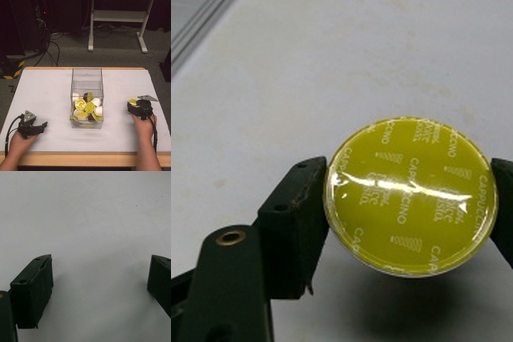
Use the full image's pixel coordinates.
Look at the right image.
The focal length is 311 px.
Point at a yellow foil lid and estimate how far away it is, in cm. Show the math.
Location: (409, 195)
Edges: (351, 136), (470, 256)
Apparent span = √((470 - 351)² + (256 - 136)²) = 169 px
True span ≈ 4.6 cm
Depth = focal length · true span / apparent span = 311 · 4.6 / 169 = 8.5 cm
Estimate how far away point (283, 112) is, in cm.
17.5
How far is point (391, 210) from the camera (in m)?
0.079
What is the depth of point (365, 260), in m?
0.074
